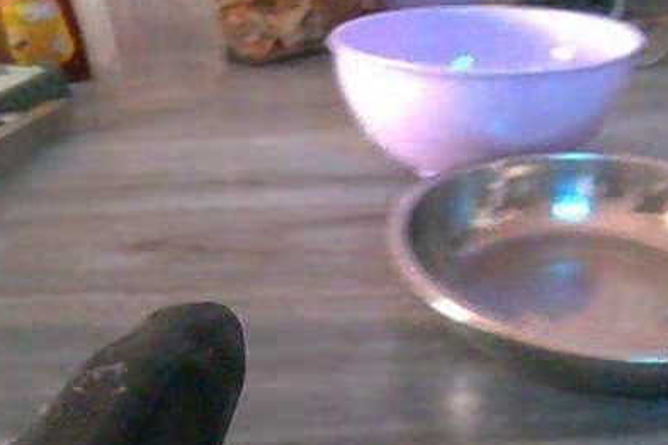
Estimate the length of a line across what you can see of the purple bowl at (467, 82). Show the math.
Physical size ≈ 14.7 cm
Edge pixels: (348, 105), (637, 50)
Size in the image = √((637 - 348)² + (105 - 50)²) = 294 px
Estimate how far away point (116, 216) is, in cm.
35.1
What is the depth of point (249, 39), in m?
0.578
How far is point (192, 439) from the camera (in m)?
0.081
